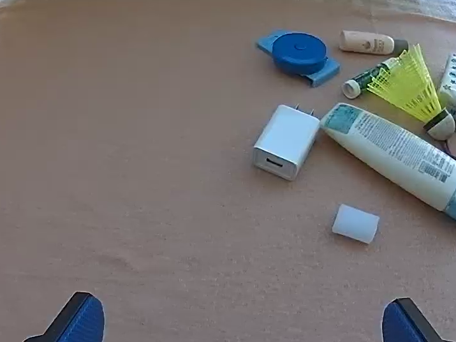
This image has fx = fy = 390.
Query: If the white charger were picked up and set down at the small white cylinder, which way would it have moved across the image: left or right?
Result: right
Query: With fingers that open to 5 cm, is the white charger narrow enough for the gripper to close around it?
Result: yes
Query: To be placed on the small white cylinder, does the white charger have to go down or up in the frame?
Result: down
